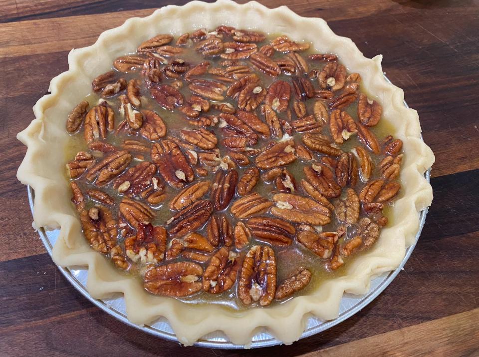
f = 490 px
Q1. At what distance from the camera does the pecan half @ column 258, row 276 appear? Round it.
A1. 28cm

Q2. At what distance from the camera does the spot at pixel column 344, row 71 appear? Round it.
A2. 38cm

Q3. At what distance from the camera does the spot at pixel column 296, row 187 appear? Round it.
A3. 31cm

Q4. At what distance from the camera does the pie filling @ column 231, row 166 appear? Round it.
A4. 32cm

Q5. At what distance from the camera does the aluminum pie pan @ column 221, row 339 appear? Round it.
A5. 26cm

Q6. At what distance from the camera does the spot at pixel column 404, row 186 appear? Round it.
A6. 32cm

